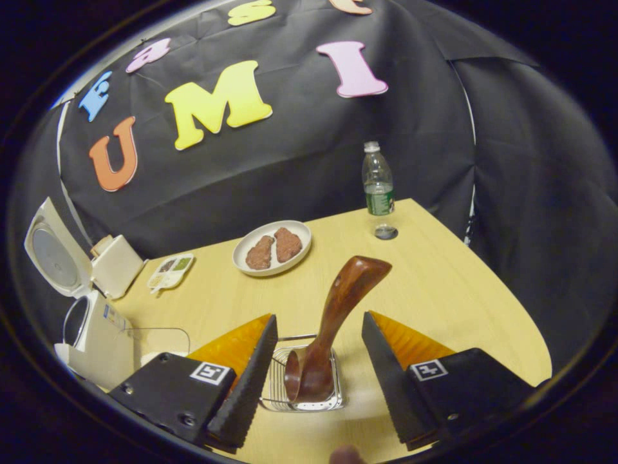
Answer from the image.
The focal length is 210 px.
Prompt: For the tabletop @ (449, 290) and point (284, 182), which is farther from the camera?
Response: point (284, 182)

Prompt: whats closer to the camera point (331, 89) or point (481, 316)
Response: point (481, 316)

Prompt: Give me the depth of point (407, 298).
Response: 0.287 m

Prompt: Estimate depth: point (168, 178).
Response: 0.601 m

